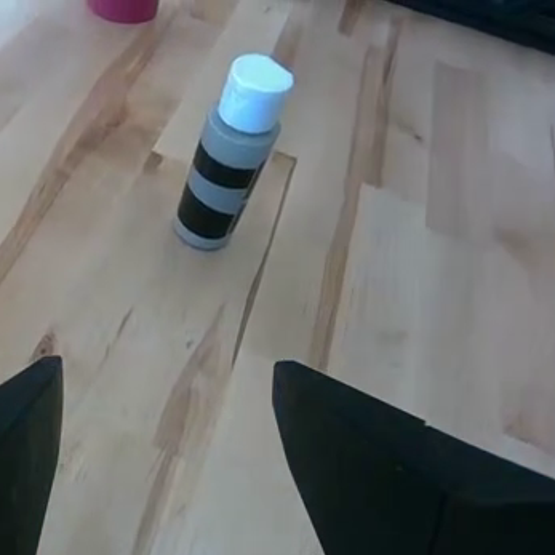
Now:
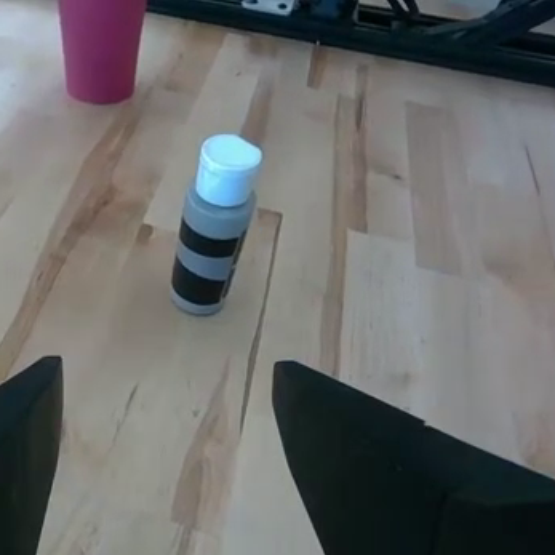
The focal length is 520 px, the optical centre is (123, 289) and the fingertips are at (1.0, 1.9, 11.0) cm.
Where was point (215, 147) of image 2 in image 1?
[246, 66]
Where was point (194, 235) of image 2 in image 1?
[210, 162]
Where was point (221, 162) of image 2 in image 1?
[251, 82]
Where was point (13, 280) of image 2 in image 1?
[14, 190]
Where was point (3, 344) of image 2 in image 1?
out of view
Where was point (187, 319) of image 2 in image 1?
[190, 251]
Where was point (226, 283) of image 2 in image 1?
[234, 218]
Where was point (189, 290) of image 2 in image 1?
[195, 221]
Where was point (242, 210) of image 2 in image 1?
[264, 139]
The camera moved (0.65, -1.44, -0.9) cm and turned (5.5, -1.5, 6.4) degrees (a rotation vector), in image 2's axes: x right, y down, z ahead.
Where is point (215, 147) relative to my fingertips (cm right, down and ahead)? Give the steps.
Match in image 1: (246, 66)
Lens distortion: small
Corrected for the turn = (246, 66) rotated by (-5.5, 1.5, -6.4) degrees = (233, 109)
Shift in y = 109 - 147 = -38 px
Pixels from centre = 109 - 289 = -180 px
Depth = (focal length × move down - pixels from centre × move ahead) / shift = (520 × (-1.44) - (-180) × (-0.9)) / (-38) = (-748.8 - 162) / (-38) = -910.8 / (-38) = 24.0 cm
Right of the camera = (x - centre x) × depth / focal length = (215 - 123) × 24.0 / 520 = 4.2 cm
Down from the camera = (y - centre y) × depth / focal length = (147 - 289) × 24.0 / 520 = -6.6 cm
From the fingertips = (right, down, depth) - fingertips = (4.2, -6.6, 24.0) - (1.0, 1.9, 11.0) = (3.2, -8.5, 13.0) cm
Would closing now pinch that exact spot? no
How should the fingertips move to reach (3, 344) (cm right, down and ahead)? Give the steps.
Match in image 1: out of view, so can't triangulate
Depth by eye ≈ 27.4 cm
Right of the camera = (x - centre x) × depth / focal length = (3 - 123) × 27.4 / 520 = -6.3 cm
Down from the camera = (y - centre y) × depth / focal length = (344 - 289) × 27.4 / 520 = 2.9 cm
From the fingertips = (right, down, depth) - fingertips = (-6.3, 2.9, 27.4) - (1.0, 1.9, 11.0) = (-7.3, 1.0, 16.4) cm
Would closing now pinch that exact spot? no
